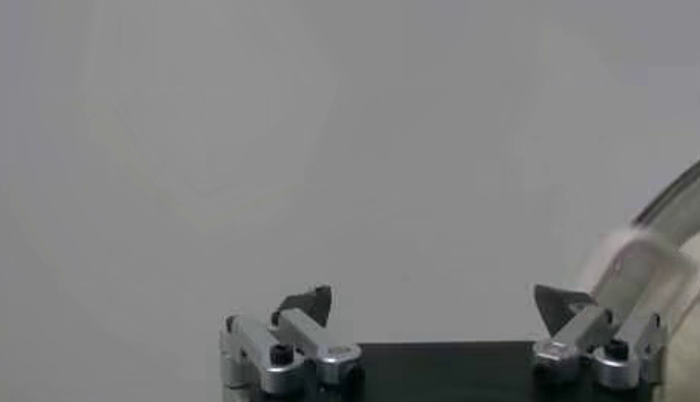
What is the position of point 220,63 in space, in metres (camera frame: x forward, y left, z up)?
(0.609, 0.151, 0.163)

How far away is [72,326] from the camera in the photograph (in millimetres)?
658

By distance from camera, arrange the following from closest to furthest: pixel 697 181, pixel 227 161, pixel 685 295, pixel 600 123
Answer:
pixel 685 295 → pixel 697 181 → pixel 600 123 → pixel 227 161

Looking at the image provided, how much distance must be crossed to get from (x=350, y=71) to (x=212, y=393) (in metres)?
0.42

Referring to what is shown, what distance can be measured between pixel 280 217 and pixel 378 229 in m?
0.12

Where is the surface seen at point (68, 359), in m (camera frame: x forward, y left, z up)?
(0.663, 0.340, -0.192)

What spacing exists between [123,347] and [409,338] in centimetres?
34.8

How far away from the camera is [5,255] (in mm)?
661

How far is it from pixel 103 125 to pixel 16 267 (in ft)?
0.67

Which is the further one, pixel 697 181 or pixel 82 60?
pixel 82 60

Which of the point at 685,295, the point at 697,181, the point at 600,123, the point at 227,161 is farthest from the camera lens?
the point at 227,161

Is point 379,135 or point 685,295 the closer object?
point 685,295

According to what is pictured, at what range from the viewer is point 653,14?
534mm

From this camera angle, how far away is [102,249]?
64.5 cm

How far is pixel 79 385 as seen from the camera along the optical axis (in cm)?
66.4

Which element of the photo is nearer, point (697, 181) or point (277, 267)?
point (697, 181)

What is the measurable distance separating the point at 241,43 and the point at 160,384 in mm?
421

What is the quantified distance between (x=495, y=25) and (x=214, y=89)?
1.110 feet

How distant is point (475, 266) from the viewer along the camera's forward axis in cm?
58.0

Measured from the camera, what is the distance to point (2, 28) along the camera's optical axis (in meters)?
0.64

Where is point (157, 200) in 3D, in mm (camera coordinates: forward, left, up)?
(631, 227, 2)

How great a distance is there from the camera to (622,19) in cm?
53.8

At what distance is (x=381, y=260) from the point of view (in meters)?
0.60
